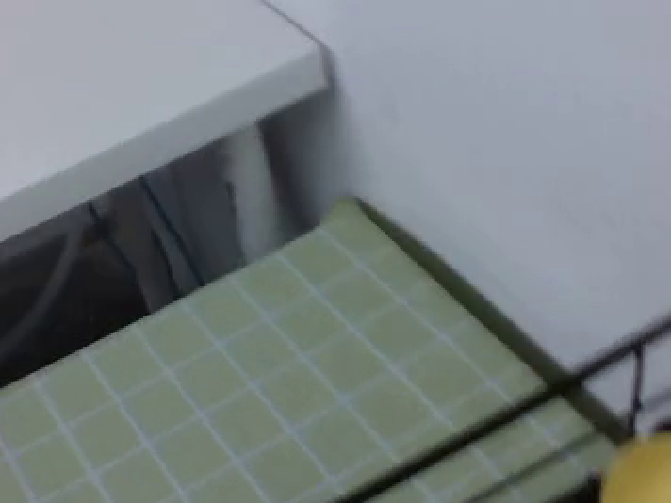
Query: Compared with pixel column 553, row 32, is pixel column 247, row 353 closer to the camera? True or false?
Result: False
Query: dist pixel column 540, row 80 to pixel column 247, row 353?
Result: 24.3 cm
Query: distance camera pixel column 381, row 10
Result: 72.8 cm
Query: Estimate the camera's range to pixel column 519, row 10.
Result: 60.9 cm
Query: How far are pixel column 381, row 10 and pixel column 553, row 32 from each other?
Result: 16.2 cm
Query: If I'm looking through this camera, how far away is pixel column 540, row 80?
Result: 62.1 cm
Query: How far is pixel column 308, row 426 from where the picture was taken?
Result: 66.9 cm
